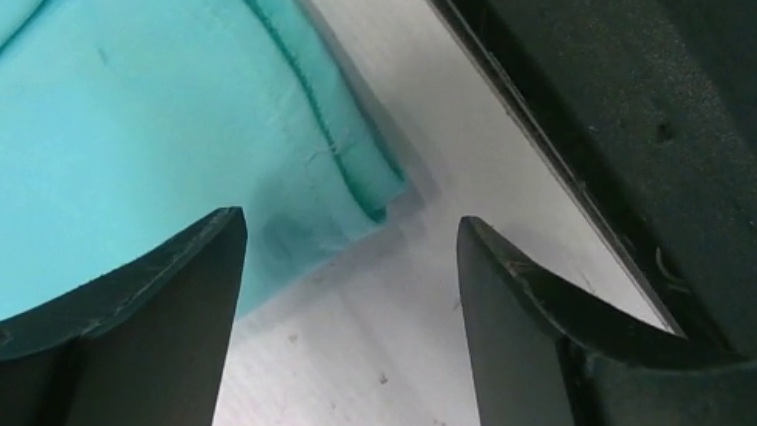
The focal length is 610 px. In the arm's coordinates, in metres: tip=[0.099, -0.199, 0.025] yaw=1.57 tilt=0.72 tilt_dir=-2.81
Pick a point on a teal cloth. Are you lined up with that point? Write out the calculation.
Teal cloth: pixel (101, 73)
Going straight down, the gripper lands at: (362, 214)
Gap right in the picture: about -0.083 m
Gap up in the picture: about 0.035 m
Picture right, in the arm's axes = (cos(yaw), sin(yaw)) = (cos(1.57), sin(1.57)) = (0.001, 1.000)
Picture up, in the arm's axes = (-sin(yaw), cos(yaw)) = (-1.000, 0.001)
Move = gap right * picture right + gap up * picture up = -0.083 * (0.001, 1.000) + 0.035 * (-1.000, 0.001) = (-0.035, -0.083) m
New position = tip + move = (0.099, -0.199) + (-0.035, -0.083) = (0.064, -0.282) m
Length of the move = sqrt((-0.035)^2 + (-0.083)^2) = 0.090 m
Lined up (within 0.02 m)? 0.090 >= 0.02, so no
